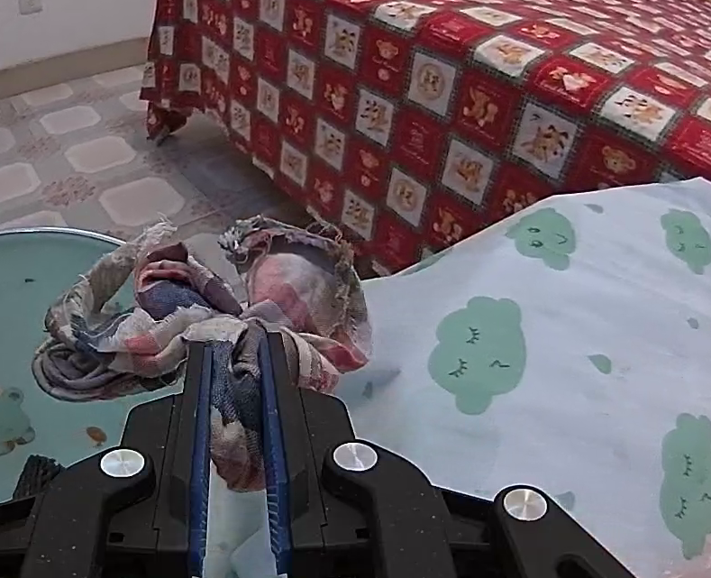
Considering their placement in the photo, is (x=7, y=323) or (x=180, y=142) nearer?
(x=7, y=323)

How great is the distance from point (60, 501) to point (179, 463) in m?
0.020

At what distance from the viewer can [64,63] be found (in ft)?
5.972

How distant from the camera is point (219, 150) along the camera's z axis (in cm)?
154.9

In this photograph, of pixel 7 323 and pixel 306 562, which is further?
pixel 7 323

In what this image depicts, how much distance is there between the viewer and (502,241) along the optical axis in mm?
320

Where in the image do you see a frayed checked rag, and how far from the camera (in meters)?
[145, 319], 0.140 meters

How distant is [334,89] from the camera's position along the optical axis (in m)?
0.917

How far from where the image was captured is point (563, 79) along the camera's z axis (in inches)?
24.19

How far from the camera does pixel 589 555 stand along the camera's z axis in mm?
63

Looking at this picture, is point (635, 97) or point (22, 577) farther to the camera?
point (635, 97)

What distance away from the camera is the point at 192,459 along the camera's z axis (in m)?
0.081

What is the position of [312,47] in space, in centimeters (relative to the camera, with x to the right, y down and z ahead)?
(-6.4, -42.0, 91.1)

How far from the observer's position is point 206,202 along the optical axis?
135.6 cm

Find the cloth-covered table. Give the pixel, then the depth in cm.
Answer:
(551, 391), 23.3 cm

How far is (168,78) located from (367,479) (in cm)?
143.8

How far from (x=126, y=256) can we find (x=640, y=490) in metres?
0.217

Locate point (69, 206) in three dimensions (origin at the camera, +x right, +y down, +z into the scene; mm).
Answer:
(-725, -204, 1277)

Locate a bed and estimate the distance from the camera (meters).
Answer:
(505, 76), 0.656 meters
